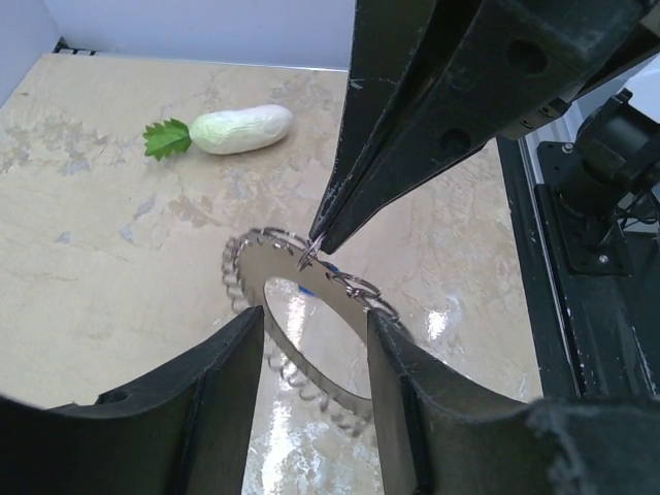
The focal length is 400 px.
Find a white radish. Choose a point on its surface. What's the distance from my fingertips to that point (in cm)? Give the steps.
Where the fingertips would meet: pixel (314, 317), depth ~ 14.8 cm
White radish: pixel (228, 131), depth ~ 48.9 cm
Forward = object depth - fingertip depth = 48.9 - 14.8 = 34.1 cm
Right of the fingertips ~ -12.4 cm
Down from the fingertips ~ -17.0 cm
Distance = sqrt(forward**2 + right**2 + down**2) = sqrt(34.1**2 + (-12.4)**2 + (-17.0)**2) = 40.1 cm
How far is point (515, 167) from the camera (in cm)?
53.1
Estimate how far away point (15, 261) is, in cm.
43.9
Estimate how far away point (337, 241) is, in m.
0.155
